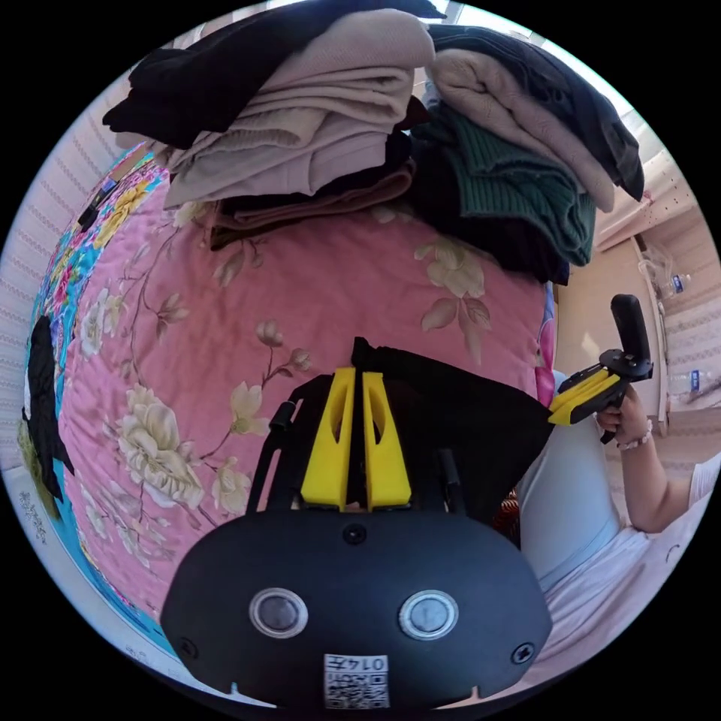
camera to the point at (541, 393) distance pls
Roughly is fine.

Close to 27 cm.

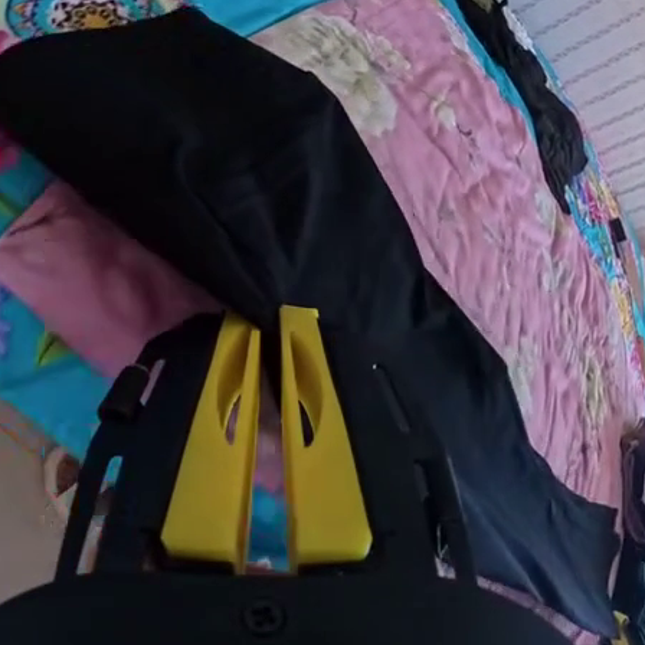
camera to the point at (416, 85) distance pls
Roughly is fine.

Close to 55 cm.

